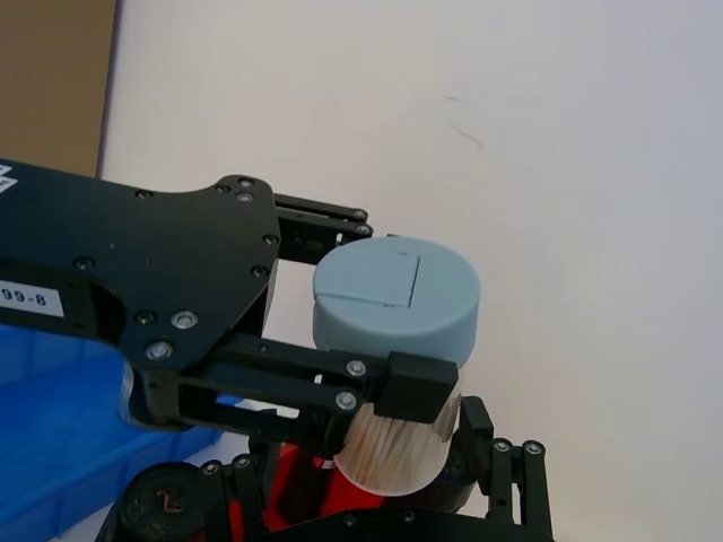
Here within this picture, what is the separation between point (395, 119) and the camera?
0.43 metres

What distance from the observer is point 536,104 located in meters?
0.35

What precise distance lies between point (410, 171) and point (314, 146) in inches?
4.85

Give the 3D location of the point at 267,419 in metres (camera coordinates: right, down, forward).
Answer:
(-0.024, 0.039, 0.117)

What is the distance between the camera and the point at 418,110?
414 mm

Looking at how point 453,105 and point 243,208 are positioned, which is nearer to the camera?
point 243,208

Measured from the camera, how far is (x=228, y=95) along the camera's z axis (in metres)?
0.55

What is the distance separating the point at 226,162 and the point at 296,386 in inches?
20.72

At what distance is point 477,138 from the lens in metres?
0.39

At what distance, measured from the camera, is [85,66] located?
0.66m

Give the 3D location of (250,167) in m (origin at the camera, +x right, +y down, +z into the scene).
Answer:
(-0.135, -0.129, 0.551)

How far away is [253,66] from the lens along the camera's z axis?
0.52 meters

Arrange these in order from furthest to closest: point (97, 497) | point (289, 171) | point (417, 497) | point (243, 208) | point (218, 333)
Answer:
point (289, 171)
point (97, 497)
point (417, 497)
point (243, 208)
point (218, 333)

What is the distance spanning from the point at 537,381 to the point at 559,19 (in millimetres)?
294

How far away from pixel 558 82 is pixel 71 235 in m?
0.35

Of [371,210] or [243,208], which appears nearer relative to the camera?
[243,208]

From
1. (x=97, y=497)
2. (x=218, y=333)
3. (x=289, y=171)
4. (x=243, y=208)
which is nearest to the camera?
(x=218, y=333)

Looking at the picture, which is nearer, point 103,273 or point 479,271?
point 103,273

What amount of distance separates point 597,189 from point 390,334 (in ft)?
0.99

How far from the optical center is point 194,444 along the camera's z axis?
1.355 feet

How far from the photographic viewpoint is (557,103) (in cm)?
34.6

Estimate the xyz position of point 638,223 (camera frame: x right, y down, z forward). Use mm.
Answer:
(208, -36, 327)

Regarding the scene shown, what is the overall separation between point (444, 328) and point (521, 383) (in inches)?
12.90
